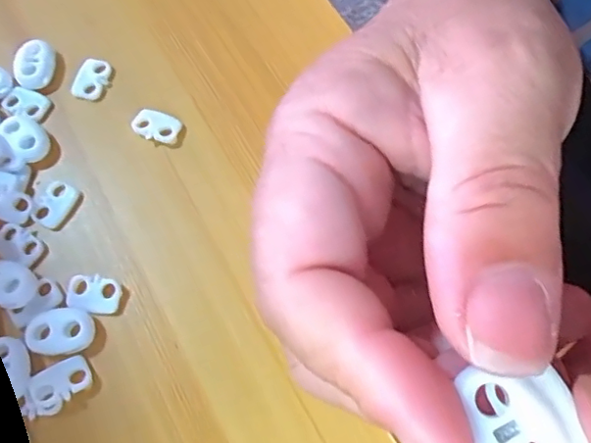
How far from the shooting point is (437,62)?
0.361 feet

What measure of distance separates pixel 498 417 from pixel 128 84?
0.635 feet

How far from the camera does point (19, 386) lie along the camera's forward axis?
0.178 metres

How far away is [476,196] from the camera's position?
0.093m

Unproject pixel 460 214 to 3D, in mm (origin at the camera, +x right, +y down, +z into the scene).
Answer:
(28, -1, 93)

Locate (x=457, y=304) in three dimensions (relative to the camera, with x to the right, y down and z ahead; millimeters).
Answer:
(26, 13, 89)

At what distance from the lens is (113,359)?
0.612ft

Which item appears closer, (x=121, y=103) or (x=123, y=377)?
(x=123, y=377)

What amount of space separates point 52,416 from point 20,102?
12.5 centimetres

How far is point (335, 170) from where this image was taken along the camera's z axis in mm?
104

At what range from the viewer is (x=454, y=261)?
0.301ft

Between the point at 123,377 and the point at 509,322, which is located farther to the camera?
the point at 123,377

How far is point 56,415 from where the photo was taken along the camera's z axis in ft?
0.588

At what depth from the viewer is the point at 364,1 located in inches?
36.04

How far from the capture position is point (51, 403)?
176 millimetres

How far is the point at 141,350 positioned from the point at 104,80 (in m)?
0.112

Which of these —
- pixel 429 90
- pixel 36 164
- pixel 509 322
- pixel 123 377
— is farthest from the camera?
pixel 36 164

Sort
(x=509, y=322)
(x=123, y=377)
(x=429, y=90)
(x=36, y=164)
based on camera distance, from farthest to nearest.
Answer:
(x=36, y=164), (x=123, y=377), (x=429, y=90), (x=509, y=322)

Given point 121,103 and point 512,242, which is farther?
point 121,103

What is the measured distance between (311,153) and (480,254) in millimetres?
36

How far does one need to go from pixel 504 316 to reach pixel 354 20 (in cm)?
88.3

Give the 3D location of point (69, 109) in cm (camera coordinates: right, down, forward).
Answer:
(-9.2, -4.6, 22.6)
